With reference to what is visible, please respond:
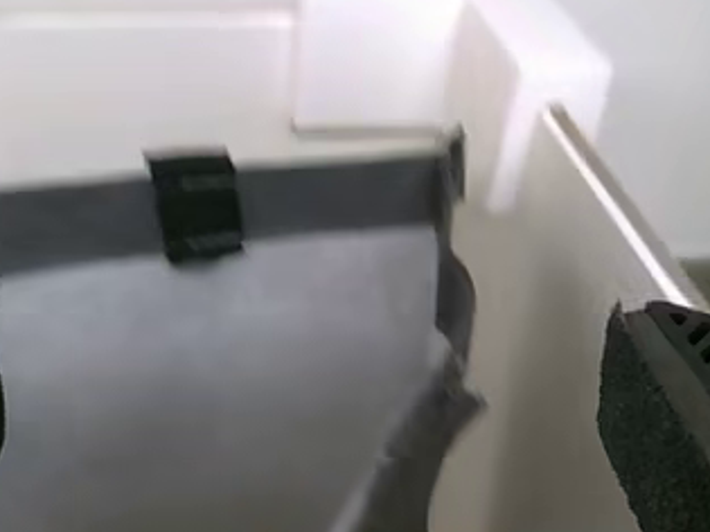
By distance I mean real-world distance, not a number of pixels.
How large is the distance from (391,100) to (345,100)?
0.064 feet

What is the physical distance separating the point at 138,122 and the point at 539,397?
0.655 feet

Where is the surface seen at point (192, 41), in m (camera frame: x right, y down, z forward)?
(-0.065, -0.090, 0.358)

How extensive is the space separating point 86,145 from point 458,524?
249 mm

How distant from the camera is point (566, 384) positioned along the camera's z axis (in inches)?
12.28

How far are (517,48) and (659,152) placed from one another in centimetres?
39.8

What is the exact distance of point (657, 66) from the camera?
2.050 ft

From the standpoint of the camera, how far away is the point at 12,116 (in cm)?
36.4

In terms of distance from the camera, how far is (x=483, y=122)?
341 millimetres

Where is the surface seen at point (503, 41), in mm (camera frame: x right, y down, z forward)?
(54, -81, 320)

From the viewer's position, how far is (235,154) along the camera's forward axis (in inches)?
15.36

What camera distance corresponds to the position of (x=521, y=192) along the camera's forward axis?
1.084 feet

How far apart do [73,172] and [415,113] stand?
0.150m

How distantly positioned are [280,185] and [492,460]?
151 millimetres

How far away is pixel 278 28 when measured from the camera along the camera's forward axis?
0.357 meters

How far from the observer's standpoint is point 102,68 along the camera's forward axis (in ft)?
1.176

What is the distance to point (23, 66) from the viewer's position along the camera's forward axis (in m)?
0.352

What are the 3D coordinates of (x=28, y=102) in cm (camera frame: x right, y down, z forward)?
(-13.3, -6.6, 36.1)
